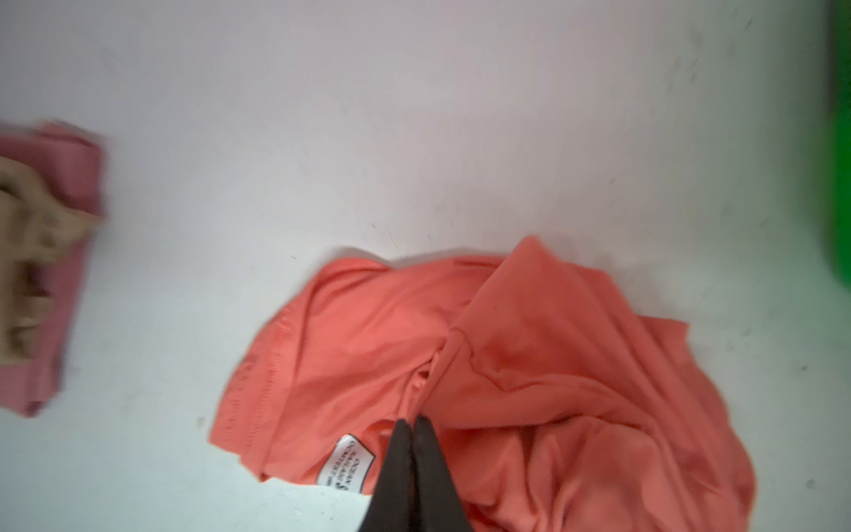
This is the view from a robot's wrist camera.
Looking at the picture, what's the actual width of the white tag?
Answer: 30 millimetres
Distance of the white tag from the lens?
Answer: 216 millimetres
